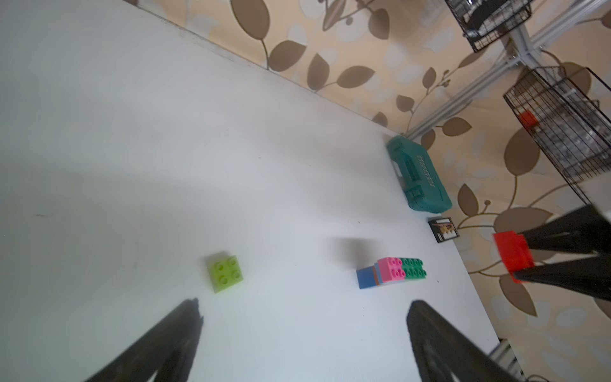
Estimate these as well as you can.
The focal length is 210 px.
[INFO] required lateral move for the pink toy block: right
